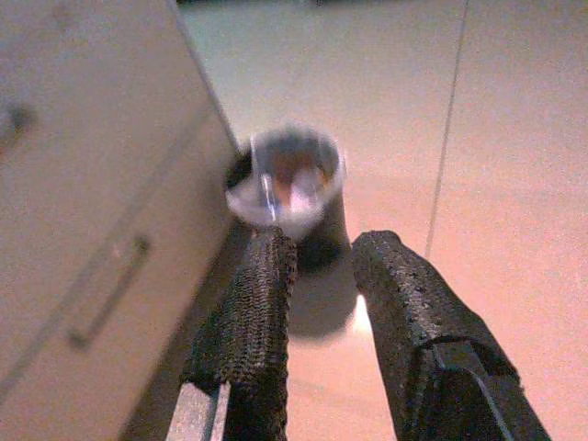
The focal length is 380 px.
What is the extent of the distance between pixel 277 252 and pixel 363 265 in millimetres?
24

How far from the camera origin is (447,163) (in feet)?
3.162

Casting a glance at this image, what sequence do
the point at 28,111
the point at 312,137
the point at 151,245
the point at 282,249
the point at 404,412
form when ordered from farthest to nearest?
the point at 312,137, the point at 151,245, the point at 28,111, the point at 282,249, the point at 404,412

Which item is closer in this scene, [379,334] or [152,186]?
[379,334]

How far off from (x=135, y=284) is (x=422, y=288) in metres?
0.649

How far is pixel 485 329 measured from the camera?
63mm

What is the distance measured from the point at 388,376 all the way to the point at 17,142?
511mm

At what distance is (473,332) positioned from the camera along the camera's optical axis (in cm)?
6.1

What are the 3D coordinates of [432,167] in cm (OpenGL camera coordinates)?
(35.2, 13.9, -96.8)

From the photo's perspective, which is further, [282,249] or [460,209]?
[460,209]

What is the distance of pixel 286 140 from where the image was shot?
80.9 cm

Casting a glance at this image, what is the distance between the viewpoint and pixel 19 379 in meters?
0.484

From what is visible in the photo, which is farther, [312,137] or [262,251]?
[312,137]

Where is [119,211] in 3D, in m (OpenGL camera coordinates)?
(-0.277, 0.015, -0.586)

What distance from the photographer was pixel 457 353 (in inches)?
2.28

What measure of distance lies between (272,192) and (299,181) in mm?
66

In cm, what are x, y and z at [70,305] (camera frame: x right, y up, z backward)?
(-32.3, -12.0, -53.2)

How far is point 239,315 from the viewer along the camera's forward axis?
65mm

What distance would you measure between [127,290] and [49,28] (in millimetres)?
389

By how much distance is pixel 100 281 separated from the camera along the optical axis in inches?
22.53

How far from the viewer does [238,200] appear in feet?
2.416

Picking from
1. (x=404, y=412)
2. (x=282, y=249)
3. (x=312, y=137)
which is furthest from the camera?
(x=312, y=137)

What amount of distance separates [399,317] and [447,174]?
0.961 metres
